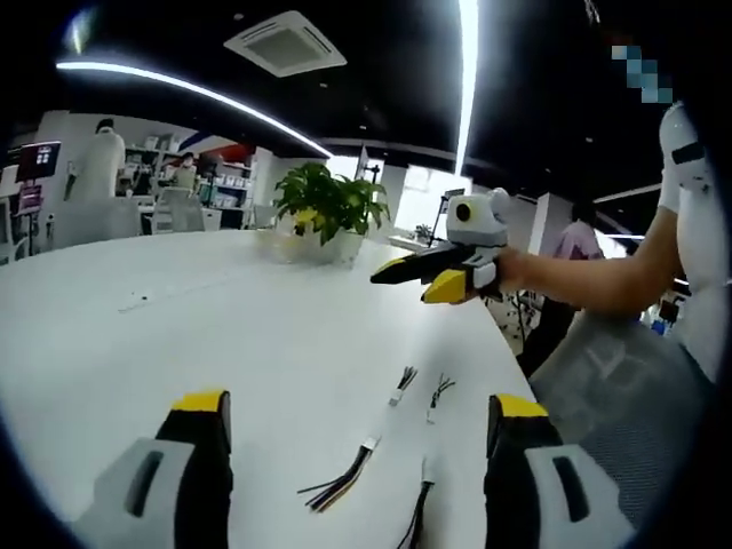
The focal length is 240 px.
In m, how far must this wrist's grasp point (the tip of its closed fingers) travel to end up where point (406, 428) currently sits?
0.112

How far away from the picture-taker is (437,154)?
14.344 feet

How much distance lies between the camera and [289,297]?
433mm

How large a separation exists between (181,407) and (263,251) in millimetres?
760

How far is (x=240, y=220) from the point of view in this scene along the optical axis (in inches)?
201.14

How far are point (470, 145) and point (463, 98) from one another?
1786 mm

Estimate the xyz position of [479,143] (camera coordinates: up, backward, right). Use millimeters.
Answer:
(2440, -3305, 2027)

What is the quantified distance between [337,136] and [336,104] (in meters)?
1.521

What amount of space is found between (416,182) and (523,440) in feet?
19.093

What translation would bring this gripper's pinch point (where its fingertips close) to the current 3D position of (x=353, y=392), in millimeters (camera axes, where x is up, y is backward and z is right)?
(-59, -104, -6)

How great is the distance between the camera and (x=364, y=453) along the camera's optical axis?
15.5cm

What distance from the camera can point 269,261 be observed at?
65.5cm

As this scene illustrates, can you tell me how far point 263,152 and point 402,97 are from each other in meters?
4.240

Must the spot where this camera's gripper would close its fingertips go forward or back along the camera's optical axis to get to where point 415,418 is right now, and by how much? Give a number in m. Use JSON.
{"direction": "forward", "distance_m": 0.081}

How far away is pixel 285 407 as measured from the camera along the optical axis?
0.607 feet

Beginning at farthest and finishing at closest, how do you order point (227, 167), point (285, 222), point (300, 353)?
point (227, 167)
point (285, 222)
point (300, 353)

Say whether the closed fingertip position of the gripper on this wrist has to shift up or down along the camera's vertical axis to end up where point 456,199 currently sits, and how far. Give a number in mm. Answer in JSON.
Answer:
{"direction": "up", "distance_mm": 161}

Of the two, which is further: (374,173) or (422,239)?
(422,239)

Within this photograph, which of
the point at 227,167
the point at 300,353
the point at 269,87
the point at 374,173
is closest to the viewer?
the point at 300,353

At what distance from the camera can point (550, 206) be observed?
3624 millimetres

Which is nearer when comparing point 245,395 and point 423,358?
point 245,395

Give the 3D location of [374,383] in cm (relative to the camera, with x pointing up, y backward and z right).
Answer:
(-10.8, -25.0, 1.3)

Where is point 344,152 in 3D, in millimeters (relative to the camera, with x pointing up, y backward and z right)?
(3222, -5283, -432)

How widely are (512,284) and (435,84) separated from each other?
10.331 ft

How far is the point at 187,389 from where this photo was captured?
16.1 cm

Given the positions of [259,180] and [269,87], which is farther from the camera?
[259,180]

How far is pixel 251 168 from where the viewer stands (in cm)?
507.4
